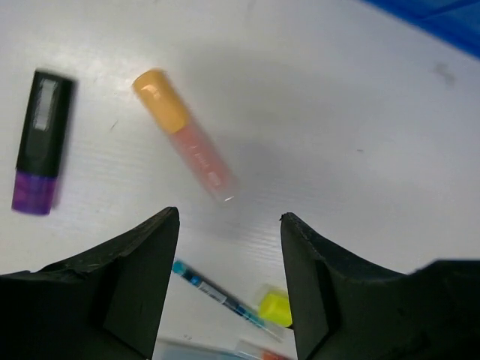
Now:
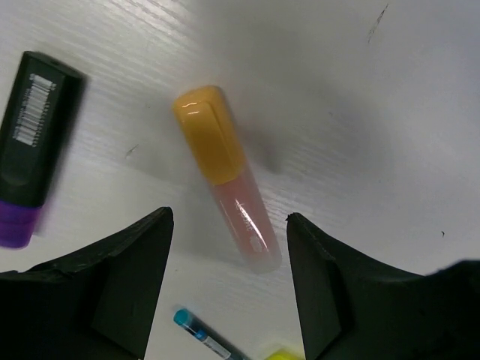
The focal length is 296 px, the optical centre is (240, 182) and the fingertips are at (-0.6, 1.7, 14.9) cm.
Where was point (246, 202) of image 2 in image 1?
[197, 146]
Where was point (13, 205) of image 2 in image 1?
[37, 175]
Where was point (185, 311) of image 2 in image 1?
[179, 262]
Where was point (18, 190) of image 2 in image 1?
[39, 165]
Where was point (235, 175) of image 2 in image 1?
[183, 123]
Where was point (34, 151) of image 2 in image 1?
[47, 134]
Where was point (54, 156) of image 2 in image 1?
[61, 137]
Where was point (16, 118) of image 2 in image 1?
[34, 112]
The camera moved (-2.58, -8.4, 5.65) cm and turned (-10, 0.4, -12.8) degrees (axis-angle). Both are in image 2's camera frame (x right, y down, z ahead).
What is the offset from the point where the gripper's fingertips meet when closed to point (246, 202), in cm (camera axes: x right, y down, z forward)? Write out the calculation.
Match in image 1: (197, 146)
Lens distortion: small
Corrected for the turn = (197, 146) rotated by (10, -0.4, 12.8) degrees = (208, 83)
Parallax in y = 83 - 202 = -119 px
Pixels from centre = 83 - 182 = -99 px
Depth = (focal length * move down - pixels from centre * move ahead) / parallax = (296 * (-8.4) - (-99) * 5.65) / (-119) = (-2486.4 - (-559.35)) / (-119) = -1927.05 / (-119) = 16.2 cm
Right of the camera = (x - centre x) * depth / focal length = (246 - 240) * 16.2 / 296 = 0.3 cm
Down from the camera = (y - centre y) * depth / focal length = (202 - 182) * 16.2 / 296 = 1.1 cm
Offset = (right, down, depth) - fingertips = (0.3, 1.1, 16.2) - (-0.6, 1.7, 14.9) = (0.9, -0.6, 1.3) cm
Between the fingers? maybe
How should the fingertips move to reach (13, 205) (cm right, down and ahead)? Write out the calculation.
Match in image 1: (37, 175)
Lens distortion: small
Corrected for the turn = (37, 175) rotated by (10, -0.4, 12.8) degrees = (40, 75)
Parallax in y = 75 - 205 = -130 px
Pixels from centre = 75 - 182 = -107 px
Depth = (focal length * move down - pixels from centre * move ahead) / parallax = (296 * (-8.4) - (-107) * 5.65) / (-130) = (-2486.4 - (-604.55)) / (-130) = -1881.85 / (-130) = 14.5 cm
Right of the camera ~ -11.3 cm
Down from the camera ~ 1.1 cm
Offset = (right, down, depth) - fingertips = (-11.3, 1.1, 14.5) - (-0.6, 1.7, 14.9) = (-10.7, -0.6, -0.4) cm
Between the fingers? no
